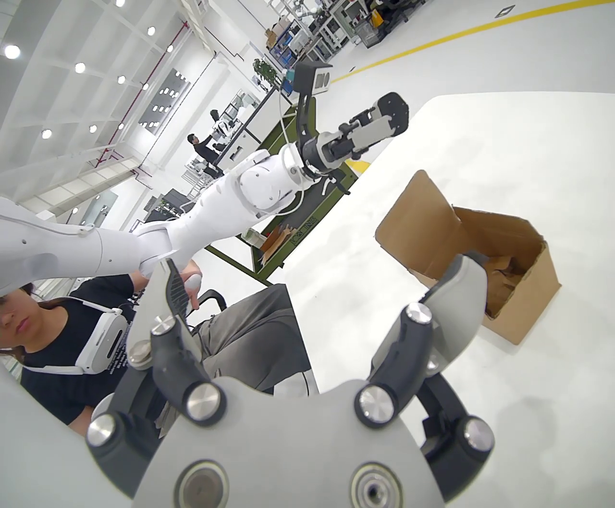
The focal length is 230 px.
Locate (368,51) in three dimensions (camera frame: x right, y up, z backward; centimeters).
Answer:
(85.9, 244.3, -287.2)

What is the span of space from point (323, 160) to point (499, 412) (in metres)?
0.348

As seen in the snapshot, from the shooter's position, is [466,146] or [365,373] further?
[466,146]

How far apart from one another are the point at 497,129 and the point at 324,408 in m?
0.502

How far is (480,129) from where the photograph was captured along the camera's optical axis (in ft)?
1.286

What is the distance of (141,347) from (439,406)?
10.3 centimetres

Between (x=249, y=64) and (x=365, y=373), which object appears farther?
(x=249, y=64)

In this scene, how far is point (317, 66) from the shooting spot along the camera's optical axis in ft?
0.945

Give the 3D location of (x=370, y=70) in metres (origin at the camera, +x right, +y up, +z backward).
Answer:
(0.762, 1.895, -2.498)

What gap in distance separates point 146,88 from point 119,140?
1.266 meters

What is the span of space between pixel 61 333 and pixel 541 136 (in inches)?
39.25

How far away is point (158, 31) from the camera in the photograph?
159.03 inches

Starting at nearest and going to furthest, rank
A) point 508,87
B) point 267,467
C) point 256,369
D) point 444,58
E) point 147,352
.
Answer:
1. point 267,467
2. point 147,352
3. point 256,369
4. point 508,87
5. point 444,58

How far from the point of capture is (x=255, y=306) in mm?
767

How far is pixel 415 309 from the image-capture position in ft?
0.251

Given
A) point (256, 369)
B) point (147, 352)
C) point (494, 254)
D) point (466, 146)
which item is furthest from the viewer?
point (256, 369)

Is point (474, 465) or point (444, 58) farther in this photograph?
point (444, 58)

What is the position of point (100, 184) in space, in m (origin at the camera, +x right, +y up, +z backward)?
(-4.051, 1.084, -4.356)

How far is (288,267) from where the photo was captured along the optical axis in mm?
643

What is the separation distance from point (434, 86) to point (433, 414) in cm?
202.6

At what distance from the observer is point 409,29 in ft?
7.601

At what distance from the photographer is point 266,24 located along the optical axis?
12.200 feet

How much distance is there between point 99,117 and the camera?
4.166 m
